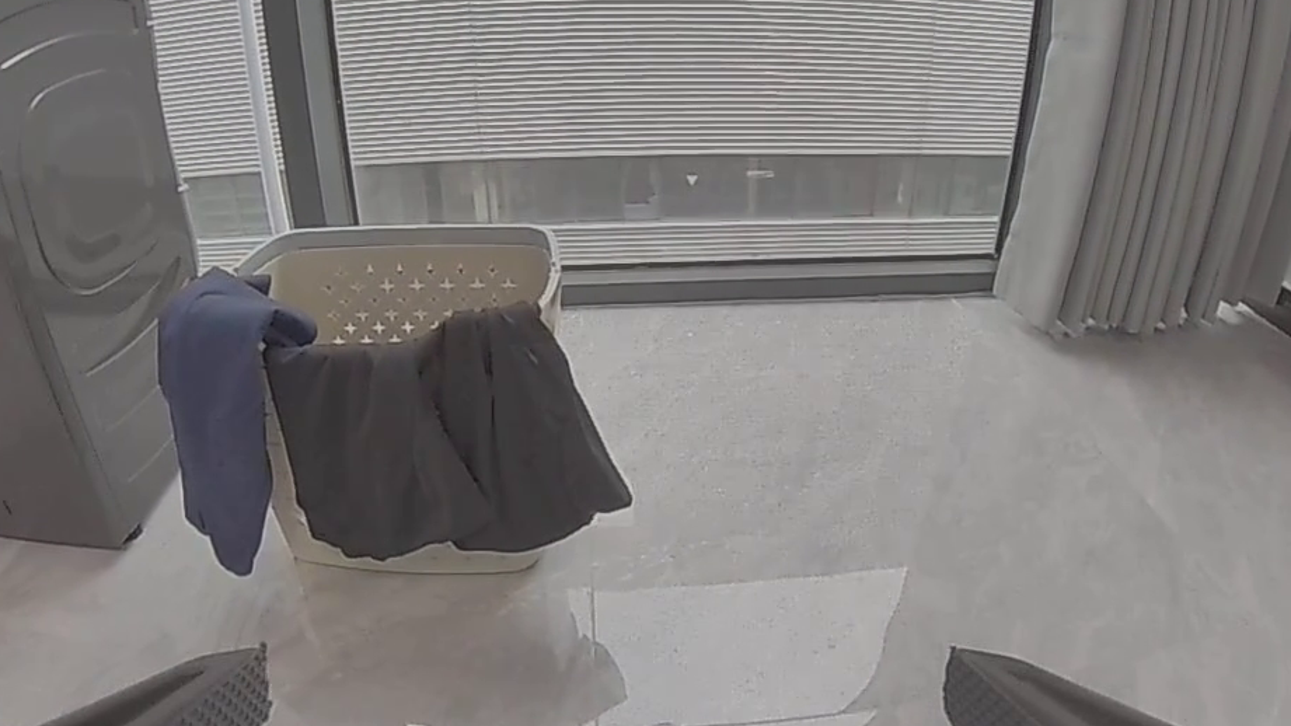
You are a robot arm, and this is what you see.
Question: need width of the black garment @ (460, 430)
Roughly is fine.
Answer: 8 in.

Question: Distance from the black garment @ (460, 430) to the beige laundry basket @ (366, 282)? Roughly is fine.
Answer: 13 in.

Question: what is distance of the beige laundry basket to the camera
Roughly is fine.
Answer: 36 in.

